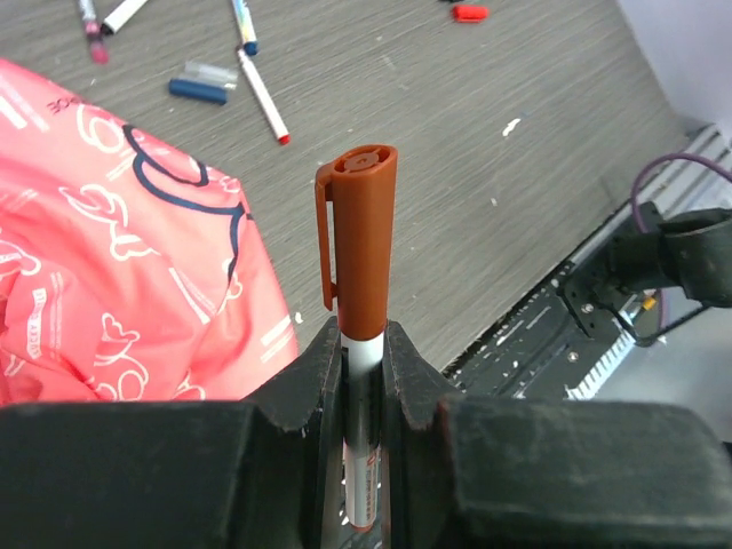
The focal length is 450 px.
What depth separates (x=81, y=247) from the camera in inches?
10.23

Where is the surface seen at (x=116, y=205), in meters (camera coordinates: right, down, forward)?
(-0.164, -0.046, 0.290)

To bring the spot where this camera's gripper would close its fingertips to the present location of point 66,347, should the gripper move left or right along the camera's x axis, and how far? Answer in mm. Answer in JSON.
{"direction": "left", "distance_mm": 154}

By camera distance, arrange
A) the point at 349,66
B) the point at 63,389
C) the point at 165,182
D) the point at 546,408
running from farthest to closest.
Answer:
the point at 349,66 > the point at 165,182 > the point at 63,389 > the point at 546,408

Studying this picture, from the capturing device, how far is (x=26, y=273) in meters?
0.227

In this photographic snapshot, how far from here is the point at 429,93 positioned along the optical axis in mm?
442

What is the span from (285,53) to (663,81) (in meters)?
0.534

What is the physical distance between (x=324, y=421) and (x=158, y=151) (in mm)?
292

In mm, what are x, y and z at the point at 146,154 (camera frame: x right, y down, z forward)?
(-149, -82, 302)

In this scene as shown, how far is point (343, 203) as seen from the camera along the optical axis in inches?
3.13

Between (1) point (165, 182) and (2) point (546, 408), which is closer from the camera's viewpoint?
(2) point (546, 408)

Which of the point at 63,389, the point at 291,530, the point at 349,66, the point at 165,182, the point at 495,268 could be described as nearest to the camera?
the point at 291,530

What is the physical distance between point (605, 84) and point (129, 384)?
60.8cm

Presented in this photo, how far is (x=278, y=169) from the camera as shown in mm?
370

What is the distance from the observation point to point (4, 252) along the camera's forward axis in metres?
0.222

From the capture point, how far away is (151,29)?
342 millimetres

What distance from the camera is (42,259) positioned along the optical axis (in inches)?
9.10

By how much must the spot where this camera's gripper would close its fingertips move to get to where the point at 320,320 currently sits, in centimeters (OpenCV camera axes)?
(-3.5, 2.0, 21.9)

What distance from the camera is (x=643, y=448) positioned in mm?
33

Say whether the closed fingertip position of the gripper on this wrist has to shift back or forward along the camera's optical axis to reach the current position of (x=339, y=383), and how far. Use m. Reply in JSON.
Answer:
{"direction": "back", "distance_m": 0.040}

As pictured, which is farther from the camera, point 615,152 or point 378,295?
point 615,152

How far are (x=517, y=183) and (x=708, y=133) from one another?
37.4cm

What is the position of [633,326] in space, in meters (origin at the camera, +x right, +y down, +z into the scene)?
(0.310, 0.059, 0.517)

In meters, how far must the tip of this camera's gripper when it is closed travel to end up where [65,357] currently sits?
0.175

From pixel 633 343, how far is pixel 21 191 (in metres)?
0.581

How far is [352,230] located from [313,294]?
11.42 inches
